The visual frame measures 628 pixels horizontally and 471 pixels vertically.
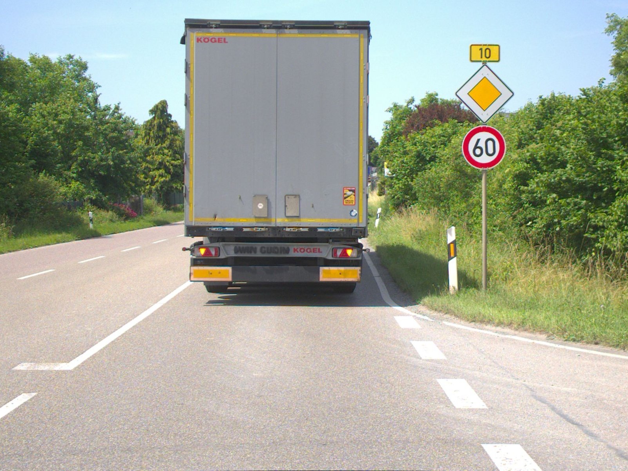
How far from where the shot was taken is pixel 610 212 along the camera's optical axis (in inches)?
927

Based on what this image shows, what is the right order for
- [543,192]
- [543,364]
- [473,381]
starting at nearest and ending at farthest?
[473,381] → [543,364] → [543,192]

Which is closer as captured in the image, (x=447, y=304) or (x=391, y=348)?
(x=391, y=348)

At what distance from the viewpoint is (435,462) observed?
7.91 m

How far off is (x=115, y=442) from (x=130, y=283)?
14575 millimetres

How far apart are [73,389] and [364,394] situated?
232cm

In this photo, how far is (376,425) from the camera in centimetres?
924

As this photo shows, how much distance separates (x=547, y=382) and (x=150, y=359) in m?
3.76

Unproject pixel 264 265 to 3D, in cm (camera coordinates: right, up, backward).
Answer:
(-71, -44, -1929)

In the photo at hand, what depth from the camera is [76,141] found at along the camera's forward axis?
228 ft

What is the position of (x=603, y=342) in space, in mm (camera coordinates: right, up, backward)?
(2977, -1094, -13838)

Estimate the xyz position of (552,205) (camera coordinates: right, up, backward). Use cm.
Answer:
(488, 62, -2755)

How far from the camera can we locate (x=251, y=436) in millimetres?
8657

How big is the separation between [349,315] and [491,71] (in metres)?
4.98

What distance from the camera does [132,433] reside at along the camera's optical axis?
28.7 ft

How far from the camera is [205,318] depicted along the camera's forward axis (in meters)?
16.9

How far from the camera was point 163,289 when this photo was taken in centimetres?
2193

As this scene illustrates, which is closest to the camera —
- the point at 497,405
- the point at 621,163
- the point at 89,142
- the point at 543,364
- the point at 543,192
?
the point at 497,405

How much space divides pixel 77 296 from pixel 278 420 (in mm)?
11470

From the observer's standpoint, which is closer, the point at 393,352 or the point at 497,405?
the point at 497,405

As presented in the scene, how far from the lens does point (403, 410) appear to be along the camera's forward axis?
32.0 ft

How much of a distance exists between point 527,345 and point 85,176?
5527 cm

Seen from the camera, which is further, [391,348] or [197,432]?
[391,348]
